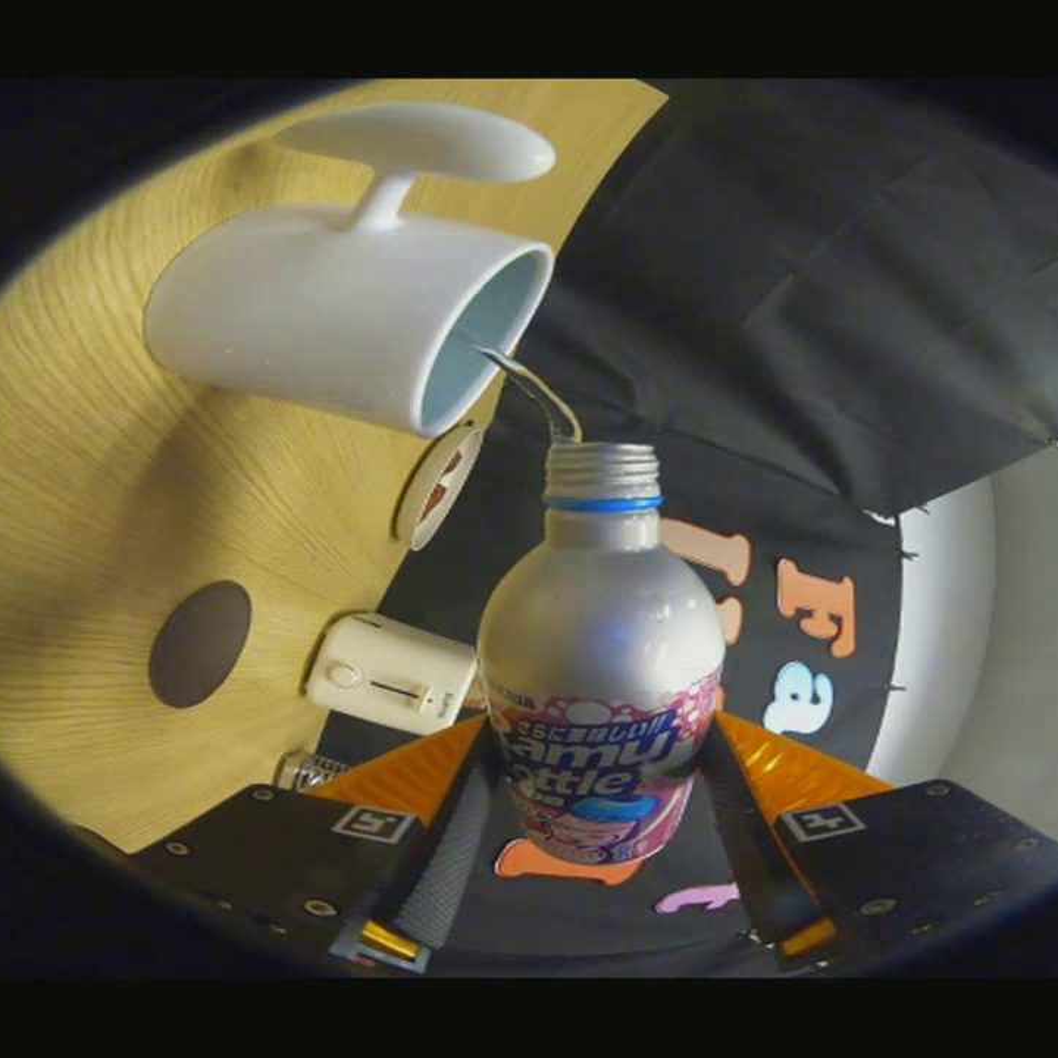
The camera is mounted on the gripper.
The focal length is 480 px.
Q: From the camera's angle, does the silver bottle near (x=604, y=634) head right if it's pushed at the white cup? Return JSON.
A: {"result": "no"}
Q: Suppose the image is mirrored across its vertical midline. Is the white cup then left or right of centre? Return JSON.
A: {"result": "right"}
